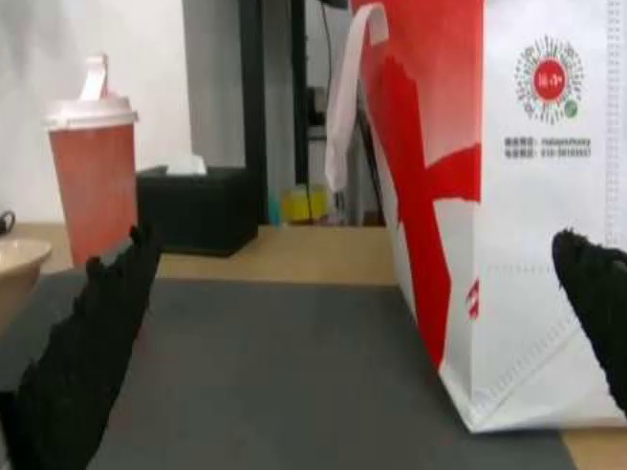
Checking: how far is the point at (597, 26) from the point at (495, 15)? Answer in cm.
6.8 cm.
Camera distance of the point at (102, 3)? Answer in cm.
91.8 cm.
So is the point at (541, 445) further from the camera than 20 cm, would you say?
Yes.
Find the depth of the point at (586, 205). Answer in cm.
31.8 cm.
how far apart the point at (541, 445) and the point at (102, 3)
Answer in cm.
94.1 cm.
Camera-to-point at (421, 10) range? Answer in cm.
34.9 cm.
